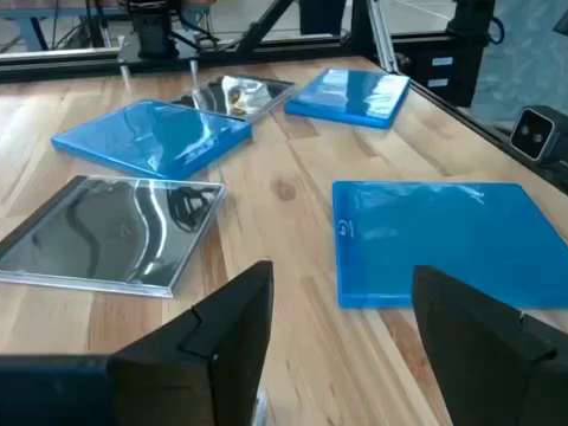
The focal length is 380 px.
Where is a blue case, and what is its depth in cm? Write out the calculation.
Location: (472, 230)
Opposite edges: (336, 244), (565, 245)
Span in the image = √((565 − 336)² + (245 − 244)²) = 229 px
True span ≈ 17.5 cm
Distance from the camera = focal length × true span ÷ span in the image = 380 × 17.5 ÷ 229 = 29.0 cm
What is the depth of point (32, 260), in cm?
26.9
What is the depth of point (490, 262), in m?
0.272
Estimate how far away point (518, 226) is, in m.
0.305
